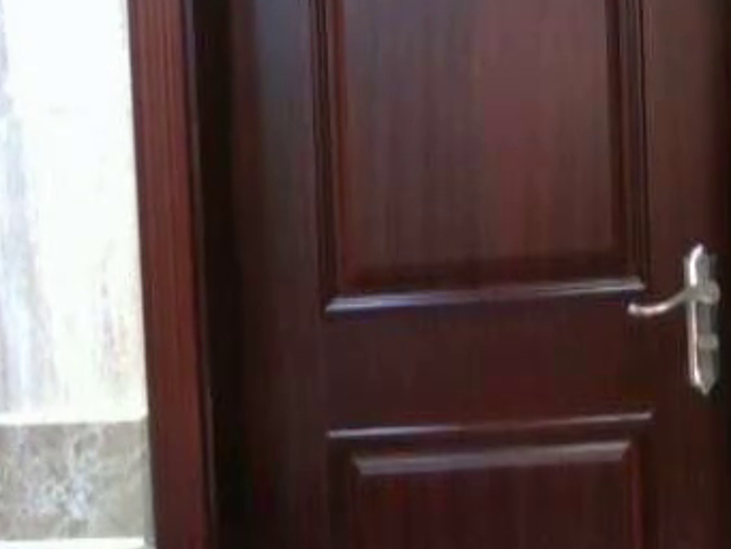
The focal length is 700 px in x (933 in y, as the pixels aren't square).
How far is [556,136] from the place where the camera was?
0.90 m

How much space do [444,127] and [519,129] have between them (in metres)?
0.10

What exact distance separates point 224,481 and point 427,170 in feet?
1.30

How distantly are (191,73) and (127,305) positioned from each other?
0.23m

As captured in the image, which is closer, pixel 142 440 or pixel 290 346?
pixel 142 440

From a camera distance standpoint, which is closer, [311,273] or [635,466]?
[635,466]

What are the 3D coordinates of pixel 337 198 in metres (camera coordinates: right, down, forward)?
(-0.032, -0.076, 0.962)

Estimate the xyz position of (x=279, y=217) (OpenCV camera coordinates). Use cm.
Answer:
(-10.9, -5.6, 97.6)

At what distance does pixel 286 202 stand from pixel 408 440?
0.949 ft

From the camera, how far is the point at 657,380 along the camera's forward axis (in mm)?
855

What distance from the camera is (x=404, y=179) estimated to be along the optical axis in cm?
94.5

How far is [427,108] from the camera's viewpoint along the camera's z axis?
3.094ft

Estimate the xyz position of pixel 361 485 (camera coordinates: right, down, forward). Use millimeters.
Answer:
(-4, 211, 935)

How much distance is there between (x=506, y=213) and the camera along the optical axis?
0.91 metres

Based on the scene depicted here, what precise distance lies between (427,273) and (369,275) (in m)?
0.08

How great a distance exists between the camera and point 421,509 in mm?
917

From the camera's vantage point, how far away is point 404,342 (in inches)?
36.75

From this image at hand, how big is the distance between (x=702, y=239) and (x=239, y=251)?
61.3 cm

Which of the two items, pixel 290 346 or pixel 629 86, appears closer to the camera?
pixel 629 86

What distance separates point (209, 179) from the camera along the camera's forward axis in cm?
92.1

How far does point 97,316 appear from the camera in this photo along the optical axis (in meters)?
0.92
